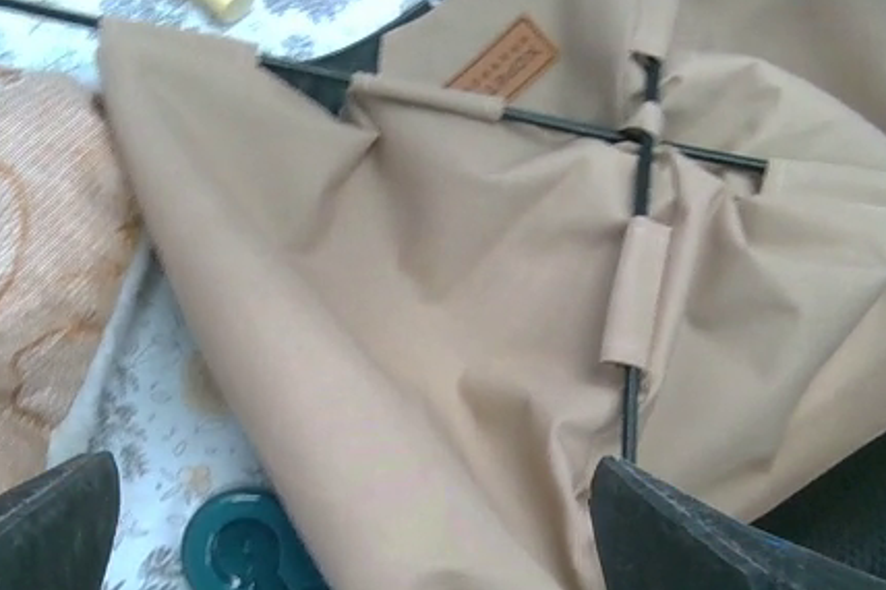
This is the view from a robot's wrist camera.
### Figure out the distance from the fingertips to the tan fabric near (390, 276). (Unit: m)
0.263

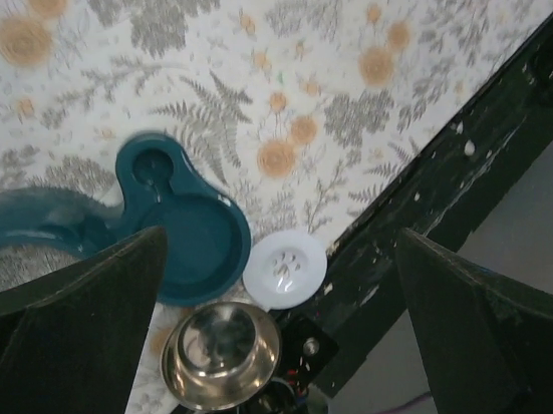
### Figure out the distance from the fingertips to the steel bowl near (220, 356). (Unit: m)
0.313

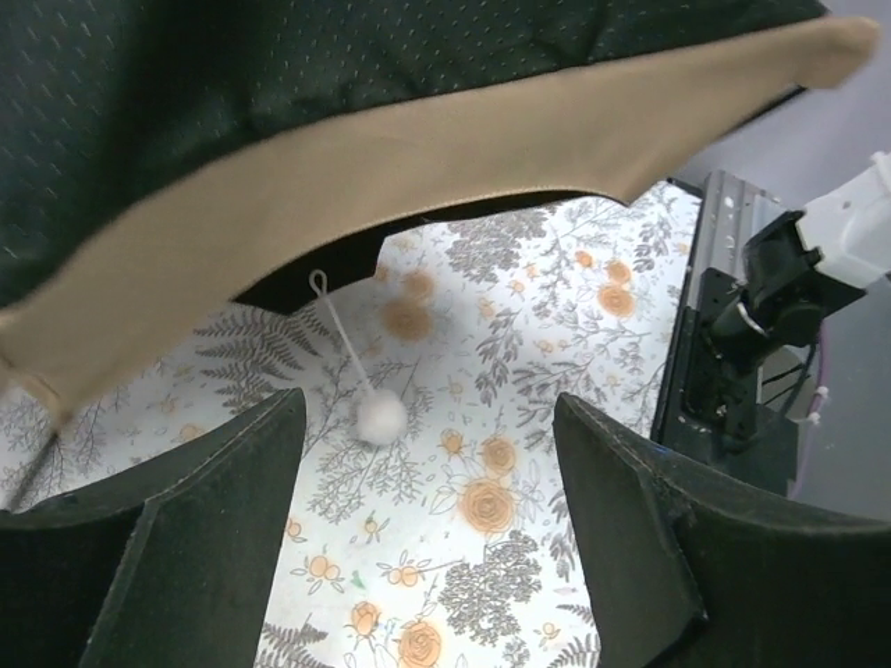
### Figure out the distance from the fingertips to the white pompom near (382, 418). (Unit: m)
0.274

